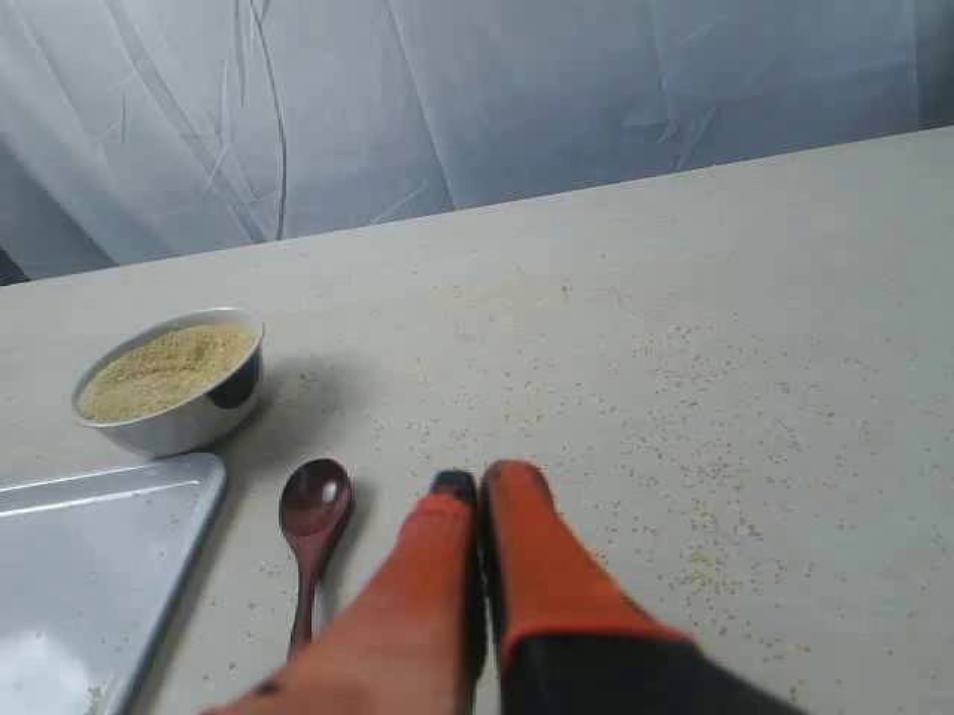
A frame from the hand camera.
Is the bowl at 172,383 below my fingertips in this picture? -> No.
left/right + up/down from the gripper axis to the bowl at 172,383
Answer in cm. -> Left 18.8 cm; down 12.2 cm.
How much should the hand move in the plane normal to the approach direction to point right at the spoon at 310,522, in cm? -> Left 8.4 cm; down 15.3 cm.
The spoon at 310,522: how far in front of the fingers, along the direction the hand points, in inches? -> 8.7 in.
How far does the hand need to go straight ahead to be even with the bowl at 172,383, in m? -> 0.325 m.
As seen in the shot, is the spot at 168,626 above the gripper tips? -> No.
